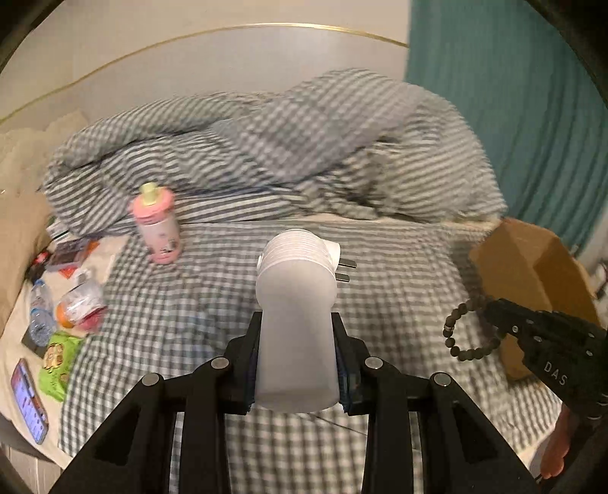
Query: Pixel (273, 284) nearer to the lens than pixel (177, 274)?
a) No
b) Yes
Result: b
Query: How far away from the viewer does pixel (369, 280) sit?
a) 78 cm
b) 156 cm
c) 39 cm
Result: c
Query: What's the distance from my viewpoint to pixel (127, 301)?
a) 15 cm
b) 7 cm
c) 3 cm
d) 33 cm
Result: d
